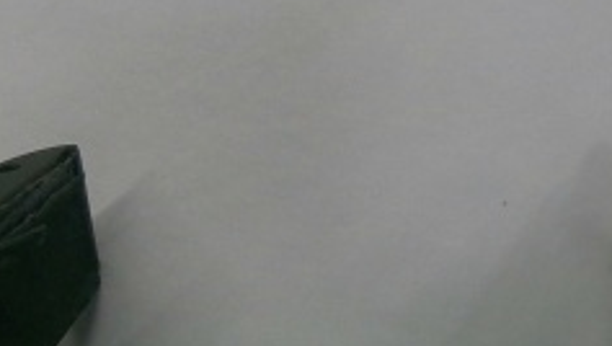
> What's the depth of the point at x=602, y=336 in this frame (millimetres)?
Close to 91 millimetres.
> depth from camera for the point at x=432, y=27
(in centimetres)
Somewhere near 11.6 centimetres.
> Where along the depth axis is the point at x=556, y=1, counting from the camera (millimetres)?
Somewhere near 118 millimetres.
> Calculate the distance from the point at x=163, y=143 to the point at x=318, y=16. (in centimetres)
About 4.1 centimetres apart.
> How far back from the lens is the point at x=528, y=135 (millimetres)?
I'd estimate 106 millimetres.
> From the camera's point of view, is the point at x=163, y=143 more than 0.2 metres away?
No.
